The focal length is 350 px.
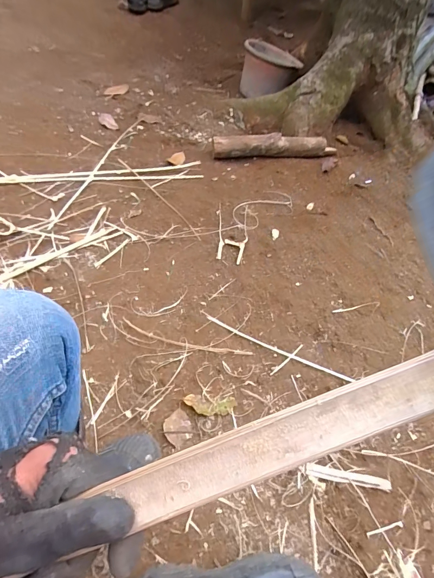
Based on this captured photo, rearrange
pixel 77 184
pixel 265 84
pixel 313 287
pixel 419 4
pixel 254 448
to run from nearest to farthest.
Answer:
1. pixel 254 448
2. pixel 313 287
3. pixel 77 184
4. pixel 419 4
5. pixel 265 84

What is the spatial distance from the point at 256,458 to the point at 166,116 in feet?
4.710

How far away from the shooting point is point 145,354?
2.400 ft

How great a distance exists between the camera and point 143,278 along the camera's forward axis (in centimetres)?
86.0

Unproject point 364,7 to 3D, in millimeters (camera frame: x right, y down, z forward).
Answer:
(492, -940, 1158)

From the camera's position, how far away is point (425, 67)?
146.1 centimetres

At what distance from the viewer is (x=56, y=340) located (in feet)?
0.966

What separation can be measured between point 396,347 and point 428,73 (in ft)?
4.436

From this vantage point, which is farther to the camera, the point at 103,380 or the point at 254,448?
the point at 103,380

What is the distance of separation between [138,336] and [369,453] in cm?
50.9

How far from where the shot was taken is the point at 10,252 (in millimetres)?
869

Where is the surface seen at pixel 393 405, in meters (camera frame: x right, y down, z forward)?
(0.102, 0.067, 0.200)

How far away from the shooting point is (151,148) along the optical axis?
1.244 meters

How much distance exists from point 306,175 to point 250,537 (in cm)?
107.4

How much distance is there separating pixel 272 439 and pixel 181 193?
38.70 inches

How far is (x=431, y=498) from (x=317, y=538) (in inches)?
8.68

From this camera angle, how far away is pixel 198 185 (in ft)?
3.727

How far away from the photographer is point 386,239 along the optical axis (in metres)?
1.021

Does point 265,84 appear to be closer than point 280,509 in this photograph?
No

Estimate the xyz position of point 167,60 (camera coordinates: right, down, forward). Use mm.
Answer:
(-230, -1055, 1603)

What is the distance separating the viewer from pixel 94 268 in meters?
0.872

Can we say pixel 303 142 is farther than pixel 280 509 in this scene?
Yes

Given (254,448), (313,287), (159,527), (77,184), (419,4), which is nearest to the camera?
(254,448)
